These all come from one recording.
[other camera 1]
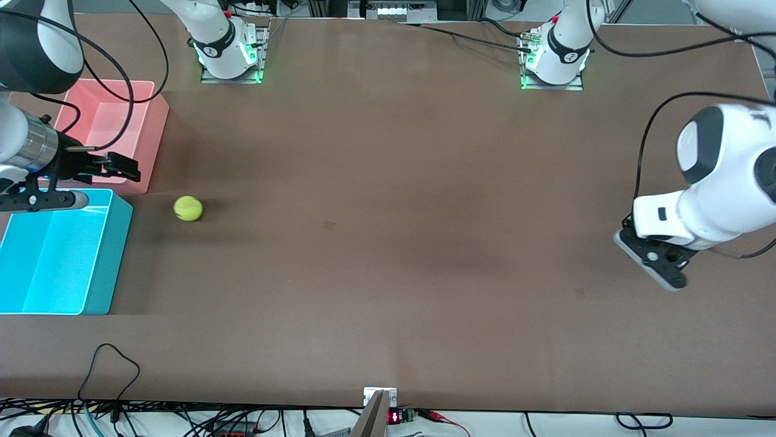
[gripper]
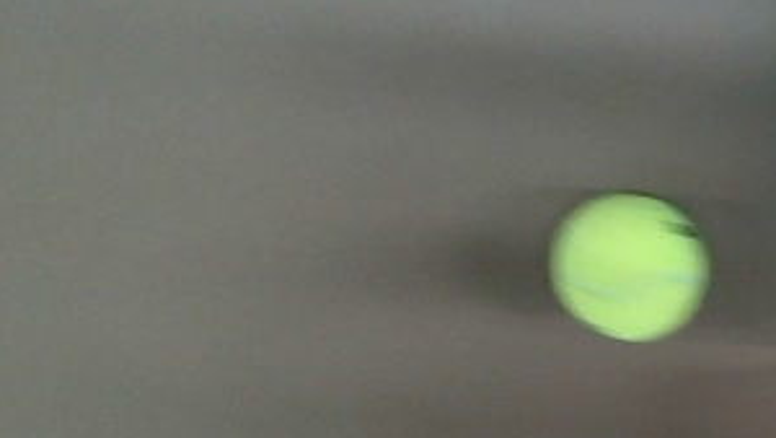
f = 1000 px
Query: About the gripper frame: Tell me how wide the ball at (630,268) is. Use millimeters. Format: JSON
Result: {"answer_mm": 75}
